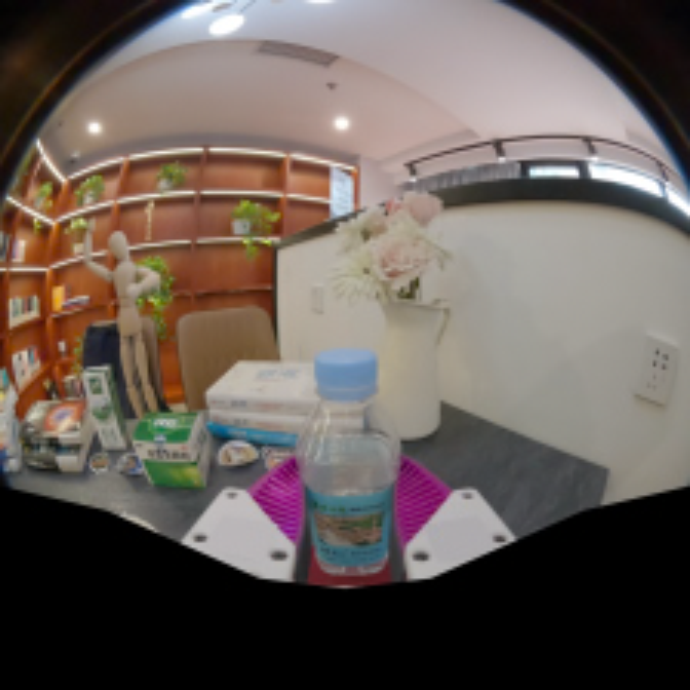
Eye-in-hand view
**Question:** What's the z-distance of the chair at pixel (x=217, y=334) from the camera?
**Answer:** 906 mm.

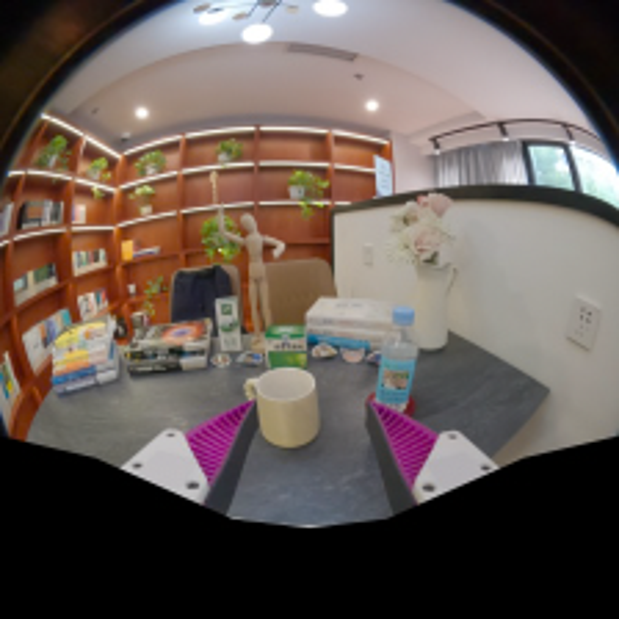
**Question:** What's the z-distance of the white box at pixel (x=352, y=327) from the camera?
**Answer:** 562 mm.

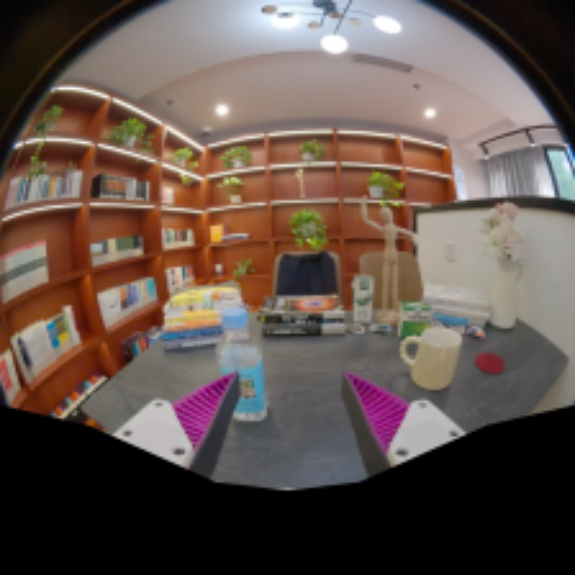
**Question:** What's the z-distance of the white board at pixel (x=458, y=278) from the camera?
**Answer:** 880 mm.

